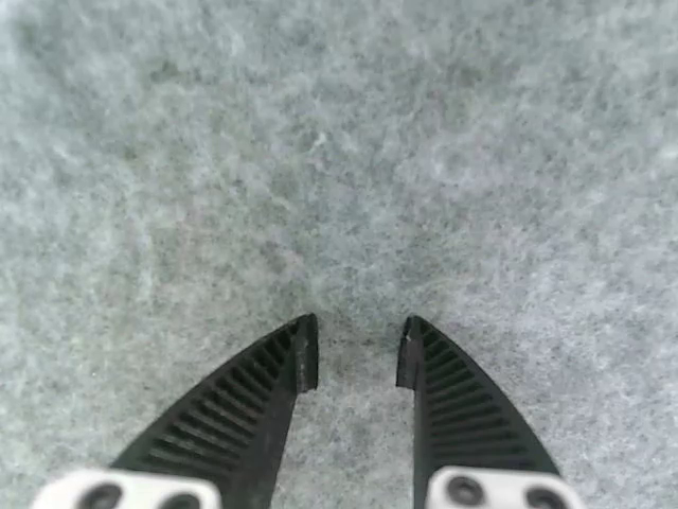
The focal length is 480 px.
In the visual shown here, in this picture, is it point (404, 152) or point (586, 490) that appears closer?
point (404, 152)

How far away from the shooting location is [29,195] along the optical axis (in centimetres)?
10.4

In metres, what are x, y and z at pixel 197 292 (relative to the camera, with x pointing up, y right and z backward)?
(-0.010, -0.031, -0.111)

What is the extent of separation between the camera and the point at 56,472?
0.395 ft

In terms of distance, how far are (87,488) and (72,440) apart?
0.200ft

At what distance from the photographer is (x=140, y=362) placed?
115 mm

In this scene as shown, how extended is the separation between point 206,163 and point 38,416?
2.95 inches

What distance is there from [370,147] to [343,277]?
0.03 meters

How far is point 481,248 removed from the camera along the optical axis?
109 millimetres

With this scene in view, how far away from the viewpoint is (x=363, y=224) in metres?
0.11

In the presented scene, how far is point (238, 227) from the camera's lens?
0.11 metres

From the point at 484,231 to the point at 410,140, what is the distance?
0.03 metres

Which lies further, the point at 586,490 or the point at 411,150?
the point at 586,490

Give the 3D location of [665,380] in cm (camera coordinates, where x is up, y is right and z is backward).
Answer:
(-3.3, 8.2, -12.0)

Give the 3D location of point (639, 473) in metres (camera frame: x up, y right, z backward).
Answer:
(-0.059, 0.080, -0.125)

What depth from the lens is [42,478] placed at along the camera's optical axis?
0.12 metres

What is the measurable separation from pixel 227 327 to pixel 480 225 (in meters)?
0.06

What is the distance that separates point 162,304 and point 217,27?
6.1 cm

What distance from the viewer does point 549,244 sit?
0.11m

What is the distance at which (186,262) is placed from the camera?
109 millimetres

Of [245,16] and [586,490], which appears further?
[586,490]
